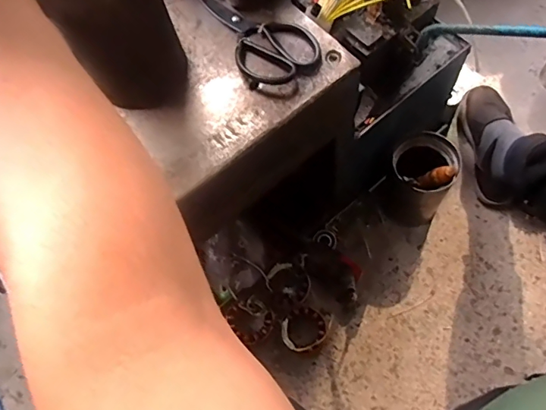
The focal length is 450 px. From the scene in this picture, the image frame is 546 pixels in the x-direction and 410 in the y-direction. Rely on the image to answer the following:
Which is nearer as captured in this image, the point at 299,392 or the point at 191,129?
the point at 191,129

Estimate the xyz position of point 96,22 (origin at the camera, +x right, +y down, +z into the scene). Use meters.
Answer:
(-0.159, -0.166, 0.419)

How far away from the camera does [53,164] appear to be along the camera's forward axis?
19.2cm

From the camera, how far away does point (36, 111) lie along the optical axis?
0.700 feet

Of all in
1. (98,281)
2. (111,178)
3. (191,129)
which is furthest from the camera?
(191,129)

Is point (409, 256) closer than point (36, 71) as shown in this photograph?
No

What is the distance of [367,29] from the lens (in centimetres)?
66.9

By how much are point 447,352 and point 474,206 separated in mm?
304

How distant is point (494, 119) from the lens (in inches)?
35.44

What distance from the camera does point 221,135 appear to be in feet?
1.700

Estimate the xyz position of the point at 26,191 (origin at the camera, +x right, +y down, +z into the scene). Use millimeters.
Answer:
(-98, -5, 185)

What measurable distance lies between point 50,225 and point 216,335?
7.9 cm

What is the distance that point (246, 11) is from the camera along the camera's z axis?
596 mm

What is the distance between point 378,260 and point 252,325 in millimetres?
275

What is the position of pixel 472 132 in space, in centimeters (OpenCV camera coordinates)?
(43.0, -15.6, 94.4)

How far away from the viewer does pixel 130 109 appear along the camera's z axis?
53.8 centimetres

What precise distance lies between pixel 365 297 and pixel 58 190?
746 millimetres

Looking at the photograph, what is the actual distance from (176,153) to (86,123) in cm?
29.5

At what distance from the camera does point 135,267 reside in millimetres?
181

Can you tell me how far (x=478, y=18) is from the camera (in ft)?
3.843

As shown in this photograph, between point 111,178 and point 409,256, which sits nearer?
point 111,178

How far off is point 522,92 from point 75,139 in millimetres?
1057

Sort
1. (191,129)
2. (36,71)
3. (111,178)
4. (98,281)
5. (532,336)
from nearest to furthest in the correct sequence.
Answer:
1. (98,281)
2. (111,178)
3. (36,71)
4. (191,129)
5. (532,336)
